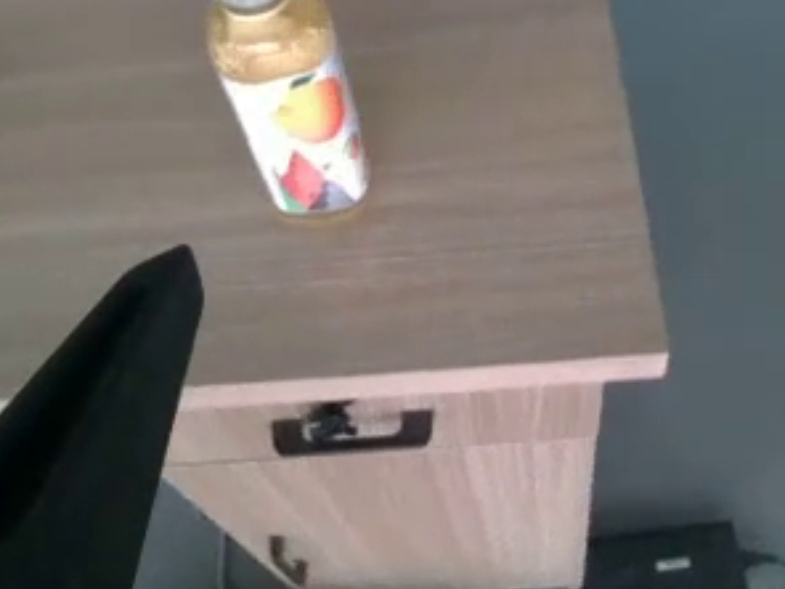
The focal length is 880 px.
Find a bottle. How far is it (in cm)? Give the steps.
Position in the image: (277, 65)
Edges: (224, 86), (339, 53)
Size in the image = sqrt((339 - 224)^2 + (86 - 53)^2) = 120 px
True size: about 5.9 cm
Depth = focal length * true size / size in the image = 880 * 5.9 / 120 = 43.3 cm
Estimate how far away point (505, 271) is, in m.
0.51
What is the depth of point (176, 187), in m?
0.56
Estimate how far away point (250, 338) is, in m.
0.50
